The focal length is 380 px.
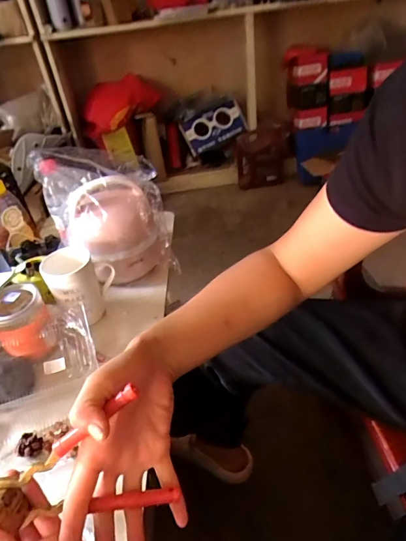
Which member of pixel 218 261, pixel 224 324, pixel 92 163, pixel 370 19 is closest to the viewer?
pixel 224 324

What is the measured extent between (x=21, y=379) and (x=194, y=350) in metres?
0.329

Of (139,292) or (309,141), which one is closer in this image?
(139,292)

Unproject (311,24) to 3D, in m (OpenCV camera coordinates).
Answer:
(0.506, -1.147, 1.787)

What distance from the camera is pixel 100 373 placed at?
0.314 meters

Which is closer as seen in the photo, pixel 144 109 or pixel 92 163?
pixel 92 163

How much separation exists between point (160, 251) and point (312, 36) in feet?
5.199

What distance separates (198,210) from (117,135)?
1.753 ft

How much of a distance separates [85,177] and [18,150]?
992mm

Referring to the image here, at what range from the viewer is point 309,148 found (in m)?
1.967

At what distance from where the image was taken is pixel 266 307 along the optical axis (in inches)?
17.08

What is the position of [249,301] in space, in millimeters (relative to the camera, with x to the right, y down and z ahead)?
(52, 35, 428)

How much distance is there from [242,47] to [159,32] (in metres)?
0.580

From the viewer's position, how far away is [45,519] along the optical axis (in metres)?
0.314

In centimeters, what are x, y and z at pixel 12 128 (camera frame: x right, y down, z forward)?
(-83.7, -62.5, 168.9)

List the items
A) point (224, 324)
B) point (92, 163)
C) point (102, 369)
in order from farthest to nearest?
point (92, 163)
point (224, 324)
point (102, 369)

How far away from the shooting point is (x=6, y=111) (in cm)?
160.5

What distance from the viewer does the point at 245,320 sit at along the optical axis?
1.393ft

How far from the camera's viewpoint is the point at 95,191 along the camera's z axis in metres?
0.744

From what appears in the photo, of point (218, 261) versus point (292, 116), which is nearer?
point (218, 261)

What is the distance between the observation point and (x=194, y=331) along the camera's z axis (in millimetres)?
393

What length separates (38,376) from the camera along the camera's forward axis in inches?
22.77

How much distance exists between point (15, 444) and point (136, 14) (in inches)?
74.82
